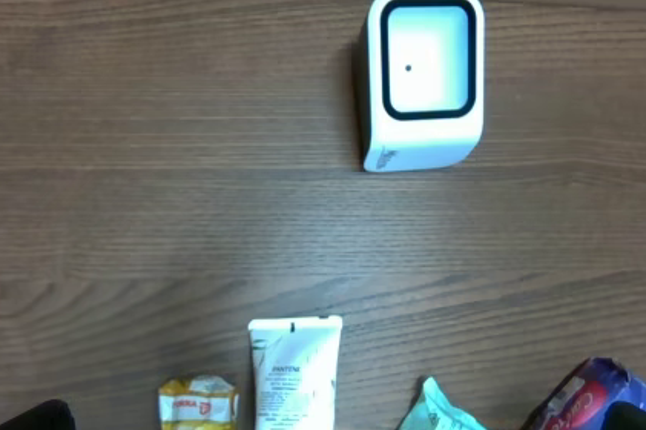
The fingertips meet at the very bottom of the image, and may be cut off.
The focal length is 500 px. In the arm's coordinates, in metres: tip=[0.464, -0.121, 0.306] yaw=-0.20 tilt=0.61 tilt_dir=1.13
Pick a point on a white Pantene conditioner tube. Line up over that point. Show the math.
White Pantene conditioner tube: at (293, 343)
Spot straight below the gripper: (265, 347)
Error right in the image ≈ 0.021 m
Error up in the image ≈ 0.003 m
Image right, in the arm's axes = (cos(yaw), sin(yaw)) = (cos(-0.20), sin(-0.20)) = (0.980, -0.199)
Image up, in the arm's axes = (-sin(yaw), cos(yaw)) = (0.199, 0.980)
Move = error right * image right + error up * image up = 0.021 * (0.980, -0.199) + 0.003 * (0.199, 0.980) = (0.021, -0.001) m
Goal = tip + move = (0.464, -0.121) + (0.021, -0.001) = (0.485, -0.122) m
Distance to move = sqrt(0.021^2 + (-0.001)^2) = 0.021 m
Already lined up (within 0.02 m)? 0.021 >= 0.02, so no
